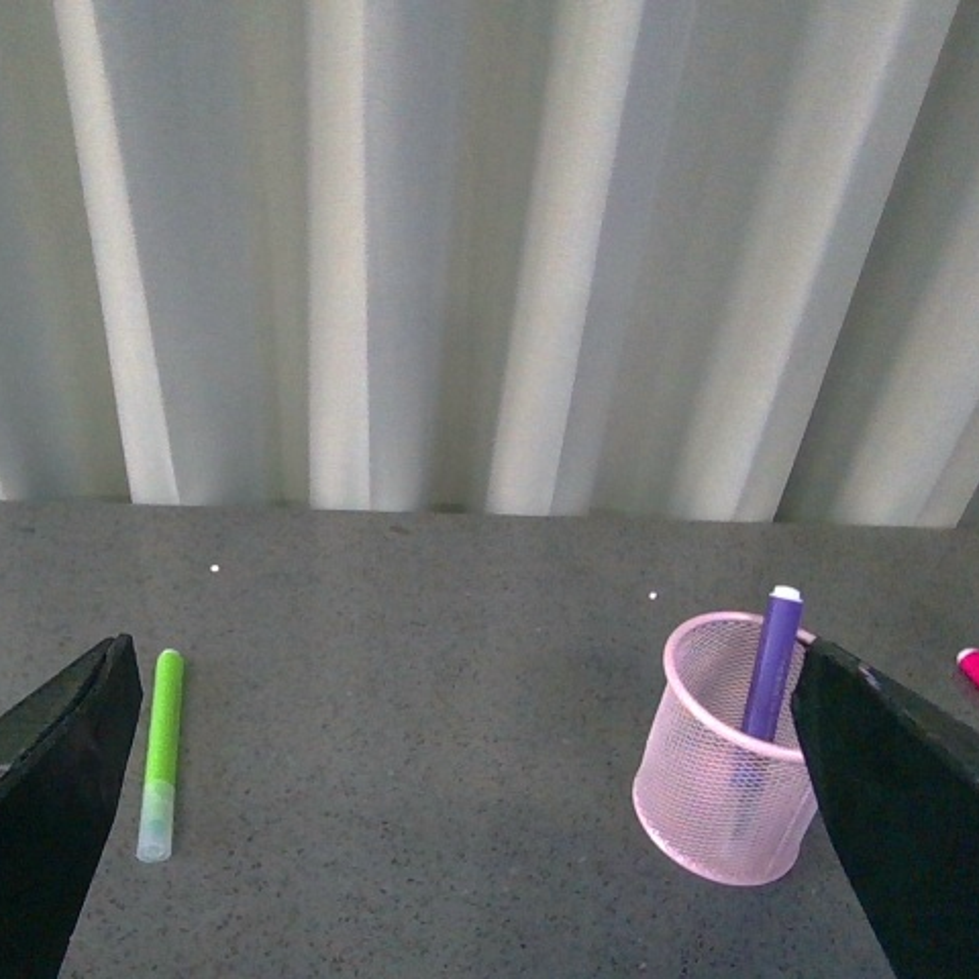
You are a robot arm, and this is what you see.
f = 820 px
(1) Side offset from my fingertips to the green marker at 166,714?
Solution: left: 12.9 centimeters
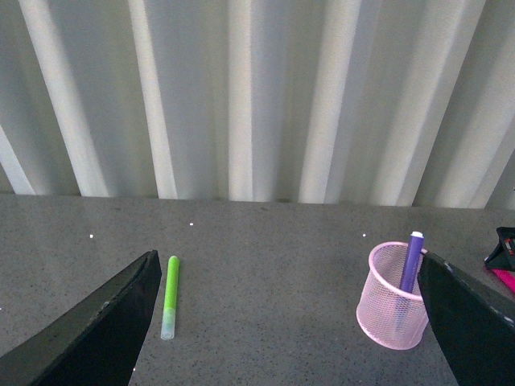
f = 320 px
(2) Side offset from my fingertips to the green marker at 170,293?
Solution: left: 12.5 centimeters
